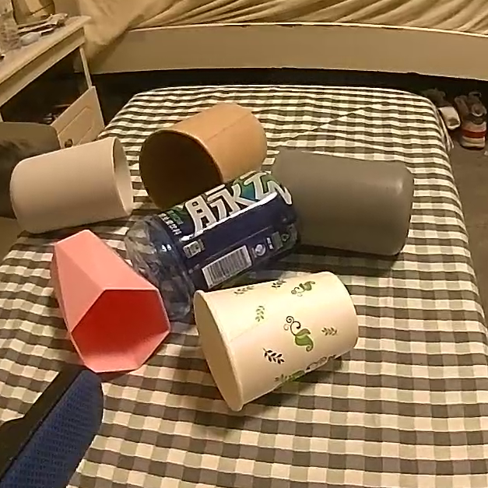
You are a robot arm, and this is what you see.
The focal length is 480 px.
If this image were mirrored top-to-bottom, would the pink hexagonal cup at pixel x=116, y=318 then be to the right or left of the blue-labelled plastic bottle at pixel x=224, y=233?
left
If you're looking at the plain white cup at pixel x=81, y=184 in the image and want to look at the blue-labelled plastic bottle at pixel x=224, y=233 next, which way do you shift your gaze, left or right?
right
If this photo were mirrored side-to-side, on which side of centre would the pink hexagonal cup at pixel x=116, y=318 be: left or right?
right
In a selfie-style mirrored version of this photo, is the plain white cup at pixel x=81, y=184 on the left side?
no
